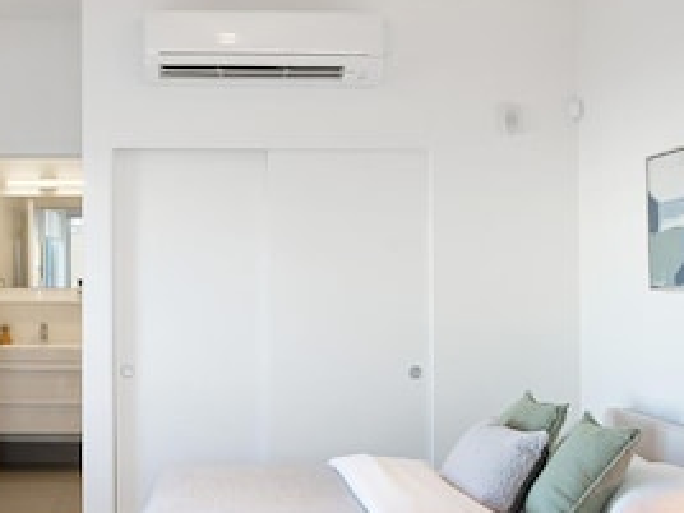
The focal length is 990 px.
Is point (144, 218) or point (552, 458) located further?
point (144, 218)

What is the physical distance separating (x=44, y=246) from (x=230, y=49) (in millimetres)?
3216

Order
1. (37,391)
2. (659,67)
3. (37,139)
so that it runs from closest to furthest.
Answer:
(659,67) < (37,139) < (37,391)

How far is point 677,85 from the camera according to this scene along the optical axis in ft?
13.1

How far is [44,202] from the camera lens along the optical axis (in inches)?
279

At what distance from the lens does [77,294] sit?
7003 mm

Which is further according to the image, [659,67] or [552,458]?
[659,67]

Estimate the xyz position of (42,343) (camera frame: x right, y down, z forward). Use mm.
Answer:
(-2216, 640, 7049)

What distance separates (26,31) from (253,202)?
166 centimetres

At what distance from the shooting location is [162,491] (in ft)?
11.2

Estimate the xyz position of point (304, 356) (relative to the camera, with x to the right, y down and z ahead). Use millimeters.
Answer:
(-185, 482, 4752)

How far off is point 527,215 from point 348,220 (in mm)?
853

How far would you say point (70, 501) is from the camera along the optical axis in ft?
18.8

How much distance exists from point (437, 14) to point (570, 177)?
39.6 inches

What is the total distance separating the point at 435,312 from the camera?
15.8ft

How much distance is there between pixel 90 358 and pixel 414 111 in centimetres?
194

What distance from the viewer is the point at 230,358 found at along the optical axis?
474 centimetres

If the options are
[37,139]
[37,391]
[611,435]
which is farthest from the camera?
[37,391]

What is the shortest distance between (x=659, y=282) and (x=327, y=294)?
1495 millimetres

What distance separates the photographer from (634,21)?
4.34 metres

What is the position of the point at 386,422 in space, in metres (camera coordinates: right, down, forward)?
(0.21, 0.80, 4.79)

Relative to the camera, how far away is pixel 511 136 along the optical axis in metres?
4.89

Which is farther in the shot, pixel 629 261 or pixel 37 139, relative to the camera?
pixel 37 139
